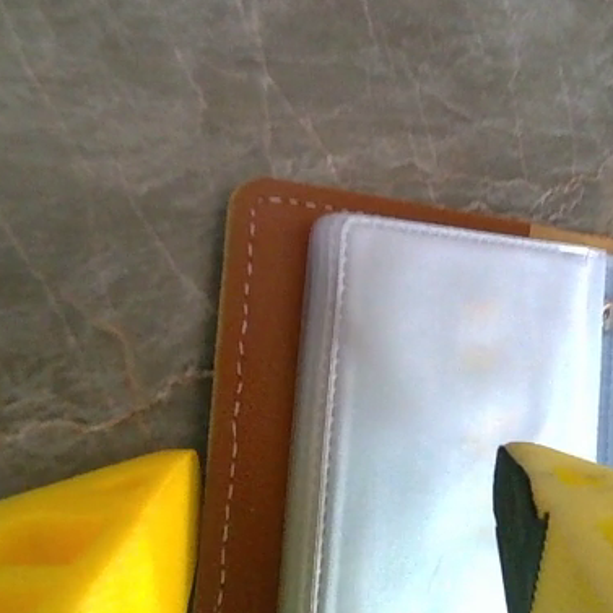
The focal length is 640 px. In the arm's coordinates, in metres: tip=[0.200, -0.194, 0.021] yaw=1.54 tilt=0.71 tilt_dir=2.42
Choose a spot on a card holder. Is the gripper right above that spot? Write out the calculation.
Card holder: at (456, 345)
Going straight down, the gripper lands at: (337, 473)
Gap right in the image ≈ 0.020 m
Gap up in the image ≈ 0.019 m
Image right, in the arm's axes = (cos(yaw), sin(yaw)) = (cos(1.54), sin(1.54)) = (0.031, 1.000)
Image up, in the arm's axes = (-sin(yaw), cos(yaw)) = (-1.000, 0.031)
Move = gap right × image right + gap up × image up = 0.020 × (0.031, 1.000) + 0.019 × (-1.000, 0.031) = (-0.018, 0.021) m
New position = tip + move = (0.200, -0.194) + (-0.018, 0.021) = (0.182, -0.173) m
Length of the move = √((-0.018)² + 0.021²) = 0.028 m
Lined up (within 0.02 m)? 0.028 ≥ 0.02, so no
